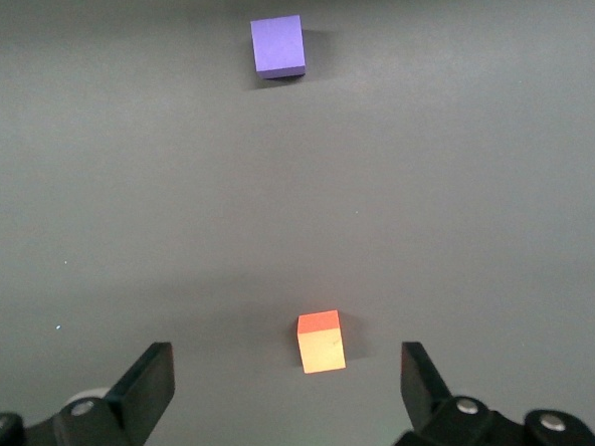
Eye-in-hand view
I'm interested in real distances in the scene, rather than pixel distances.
### Say how far pixel column 7, row 178 is from pixel column 292, row 293. A rough figure will do.
18 inches

### Can you tell how far pixel column 292, row 293 is from the camera? A rough figure will do.
24 inches

### Estimate how far from the lens pixel column 481, row 104 is. A rough figure will do.
21 inches

### Need depth of pixel column 35, row 338 from the camera. A rough figure will do.
25 inches

### What's the distance between pixel column 477, row 261 and pixel column 546, row 33? A rough figure will do.
13 inches

### Find the distance between pixel column 481, row 104 and pixel column 35, row 338. A rough figure will do.
30 inches

### What's the distance to pixel column 405, row 254 from the camera position? A rough figure will do.
23 inches

### How far is pixel column 477, row 261 from me, looking through this camera? A rough figure will do.
23 inches

